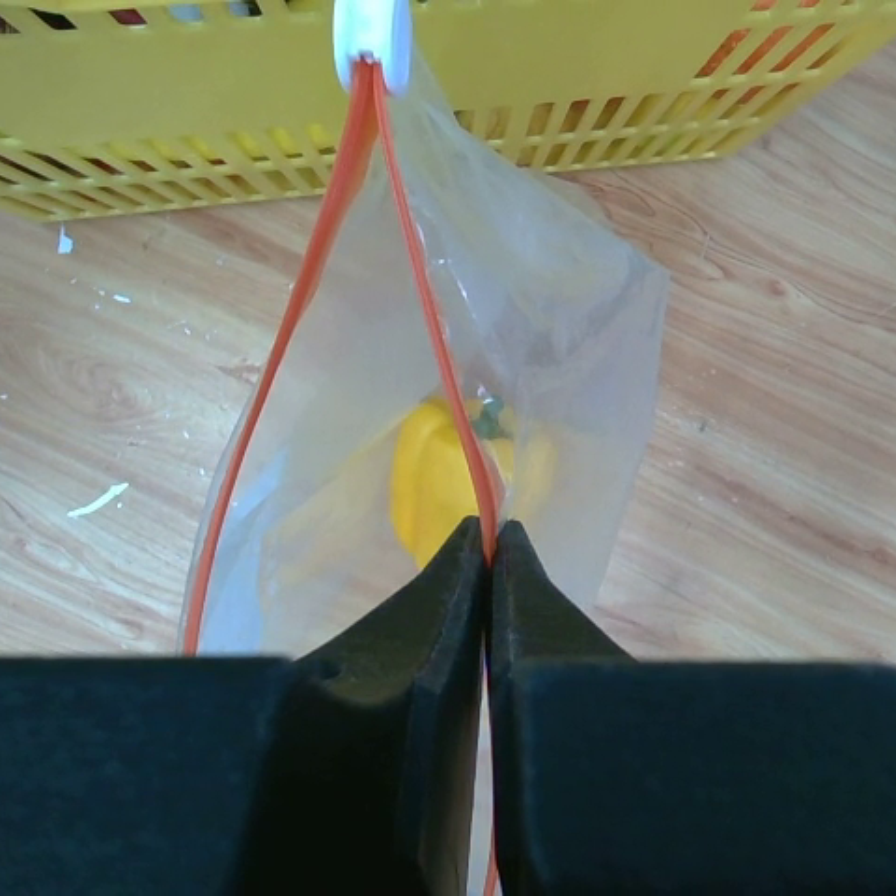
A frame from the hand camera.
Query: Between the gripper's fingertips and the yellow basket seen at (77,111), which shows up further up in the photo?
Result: the yellow basket seen at (77,111)
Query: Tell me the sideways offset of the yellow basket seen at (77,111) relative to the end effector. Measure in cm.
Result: left: 15.5cm
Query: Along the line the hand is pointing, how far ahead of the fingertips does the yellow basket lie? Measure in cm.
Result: 17.9cm
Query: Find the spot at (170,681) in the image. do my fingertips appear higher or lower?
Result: higher
